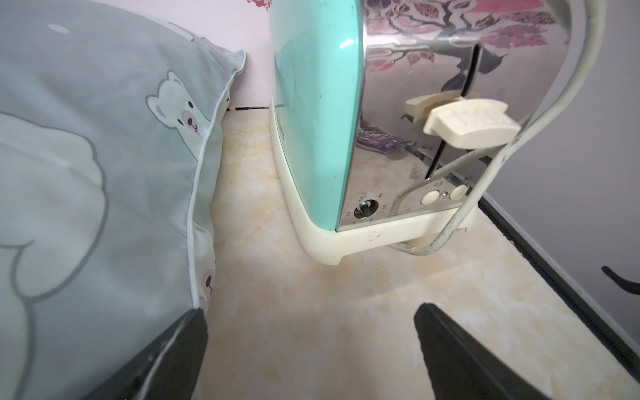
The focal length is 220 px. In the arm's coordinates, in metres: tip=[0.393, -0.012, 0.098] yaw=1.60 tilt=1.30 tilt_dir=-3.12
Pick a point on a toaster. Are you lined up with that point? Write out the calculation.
Toaster: pixel (311, 121)
Where the gripper would land if lowered vertically: (311, 376)
Offset right in the picture ≈ -0.004 m
Offset up in the picture ≈ 0.092 m
Picture right, in the arm's axes = (cos(yaw), sin(yaw)) = (cos(1.60), sin(1.60)) = (-0.029, 1.000)
Picture up, in the arm's axes = (-sin(yaw), cos(yaw)) = (-1.000, -0.029)
Move = offset right × picture right + offset up × picture up = -0.004 × (-0.029, 1.000) + 0.092 × (-1.000, -0.029) = (-0.092, -0.007) m
Goal = tip + move = (0.393, -0.012) + (-0.092, -0.007) = (0.301, -0.019) m
Length of the move = √((-0.092)² + (-0.007)²) = 0.092 m
Lined up (within 0.02 m)? 0.092 ≥ 0.02, so no
